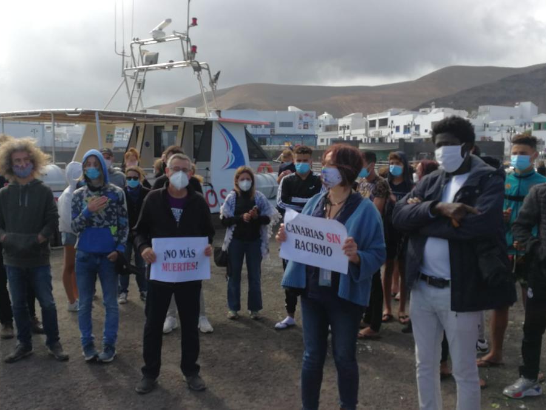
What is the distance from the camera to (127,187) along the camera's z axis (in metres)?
6.51

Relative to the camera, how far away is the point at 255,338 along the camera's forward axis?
17.9 ft

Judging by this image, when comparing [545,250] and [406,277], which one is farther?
[545,250]

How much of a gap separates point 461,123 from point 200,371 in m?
2.93

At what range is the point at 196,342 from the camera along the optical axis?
14.0ft

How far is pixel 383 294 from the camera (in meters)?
6.00

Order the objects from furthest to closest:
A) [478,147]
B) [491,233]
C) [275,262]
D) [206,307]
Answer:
[275,262] → [206,307] → [478,147] → [491,233]

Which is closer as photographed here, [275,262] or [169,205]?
[169,205]

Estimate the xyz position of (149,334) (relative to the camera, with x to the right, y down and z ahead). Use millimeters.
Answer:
(-975, 1020, 4141)

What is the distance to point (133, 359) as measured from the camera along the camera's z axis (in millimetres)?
4791

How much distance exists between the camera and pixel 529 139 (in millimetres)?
5093

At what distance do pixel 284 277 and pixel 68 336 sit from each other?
303 cm

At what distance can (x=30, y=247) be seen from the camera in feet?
15.0

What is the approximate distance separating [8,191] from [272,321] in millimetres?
3074

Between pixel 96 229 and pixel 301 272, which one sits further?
pixel 96 229

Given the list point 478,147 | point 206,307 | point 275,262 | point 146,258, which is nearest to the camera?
point 146,258

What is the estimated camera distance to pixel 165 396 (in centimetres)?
408

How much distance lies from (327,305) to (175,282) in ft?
4.45

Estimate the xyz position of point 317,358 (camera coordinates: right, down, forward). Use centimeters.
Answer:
(28, 97, 338)

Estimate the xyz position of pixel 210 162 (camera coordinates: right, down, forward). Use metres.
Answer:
(-1.41, -0.95, 11.87)

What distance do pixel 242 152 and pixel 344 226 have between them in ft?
31.2

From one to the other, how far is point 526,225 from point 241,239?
2.80 metres

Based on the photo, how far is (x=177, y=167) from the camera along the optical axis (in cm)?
419
